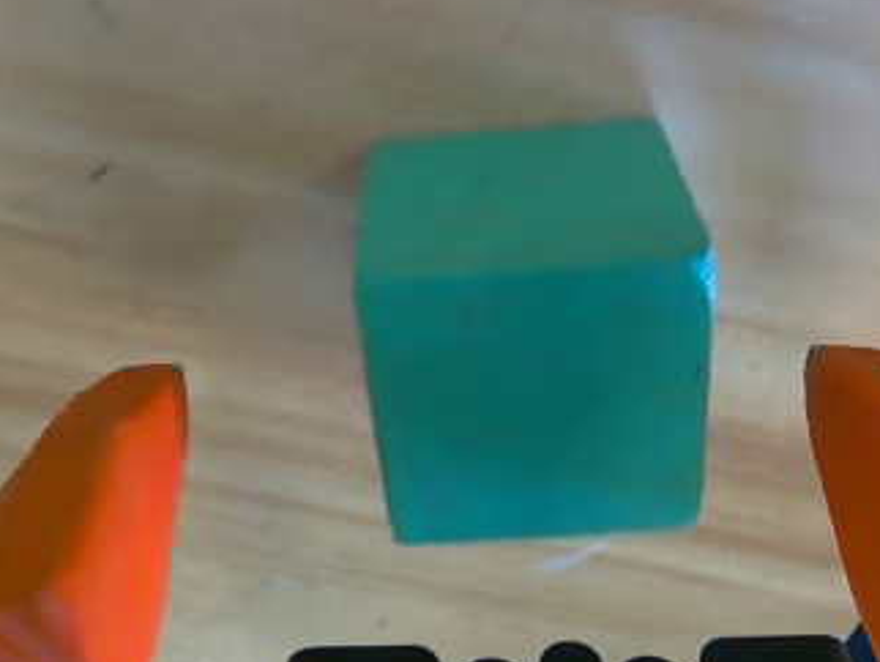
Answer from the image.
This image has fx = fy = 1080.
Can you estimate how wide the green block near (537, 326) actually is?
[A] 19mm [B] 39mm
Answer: B
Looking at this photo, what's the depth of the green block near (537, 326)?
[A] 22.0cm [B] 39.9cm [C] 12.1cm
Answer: C
